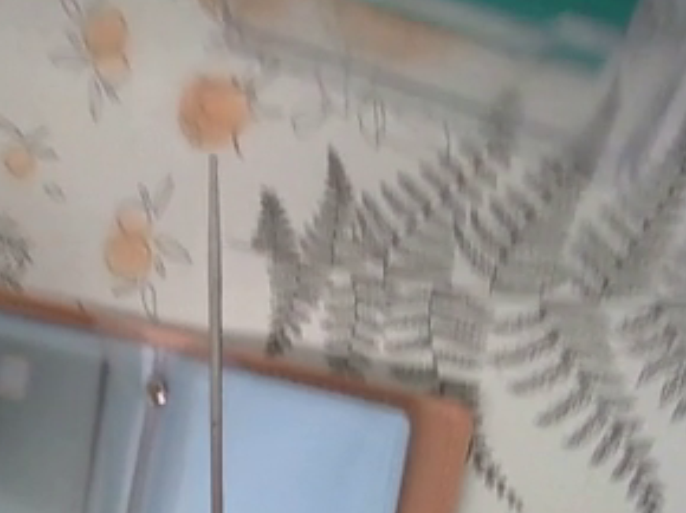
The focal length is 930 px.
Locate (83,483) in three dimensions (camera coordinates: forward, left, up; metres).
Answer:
(0.243, 0.070, -0.061)

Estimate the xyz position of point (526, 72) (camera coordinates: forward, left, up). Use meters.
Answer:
(0.225, -0.042, 0.043)

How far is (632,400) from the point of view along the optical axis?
22.2 centimetres

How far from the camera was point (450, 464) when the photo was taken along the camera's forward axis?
8.96 inches

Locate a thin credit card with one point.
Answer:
[214,346]

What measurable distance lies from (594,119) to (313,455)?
0.104 m

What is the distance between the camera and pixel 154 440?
0.242 metres

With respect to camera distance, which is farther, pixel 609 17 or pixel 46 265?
pixel 46 265

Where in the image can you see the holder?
(285, 476)

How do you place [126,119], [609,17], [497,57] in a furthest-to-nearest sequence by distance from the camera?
[126,119], [497,57], [609,17]

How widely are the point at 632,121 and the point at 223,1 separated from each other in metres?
0.104

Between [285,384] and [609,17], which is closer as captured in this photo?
[609,17]

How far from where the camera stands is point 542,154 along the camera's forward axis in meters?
0.226

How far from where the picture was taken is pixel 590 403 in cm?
22.4

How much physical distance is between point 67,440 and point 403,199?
109mm

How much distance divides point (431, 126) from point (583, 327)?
5.9cm

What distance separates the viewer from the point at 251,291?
0.238m

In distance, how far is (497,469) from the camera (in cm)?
22.7

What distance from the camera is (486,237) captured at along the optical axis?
0.229m
